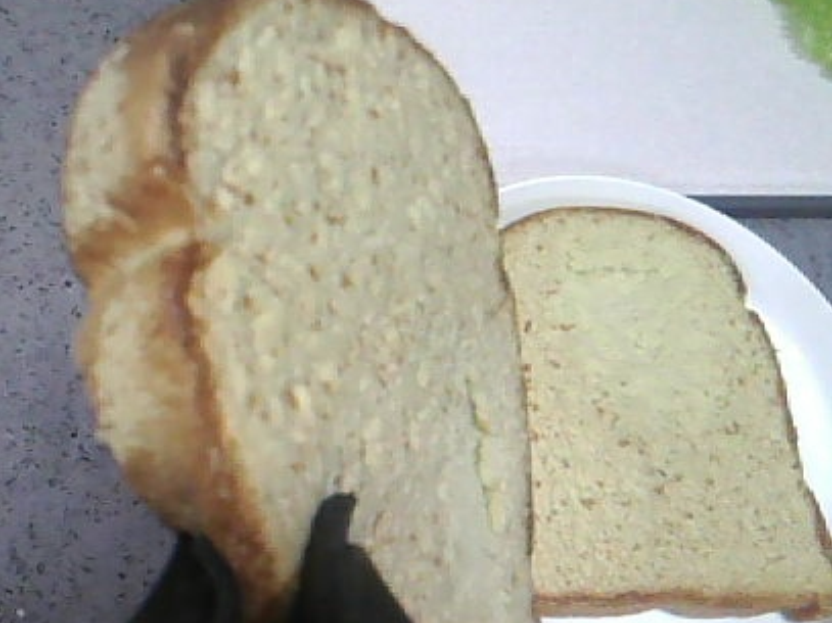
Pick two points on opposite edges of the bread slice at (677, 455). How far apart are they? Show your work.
Real span ≈ 13.5 cm
Edges: (656, 217), (692, 613)
Span in the image = √((692 - 656)² + (613 - 217)²) = 398 px
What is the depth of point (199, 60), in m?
0.111
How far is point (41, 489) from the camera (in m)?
0.298
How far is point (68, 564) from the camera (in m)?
0.291
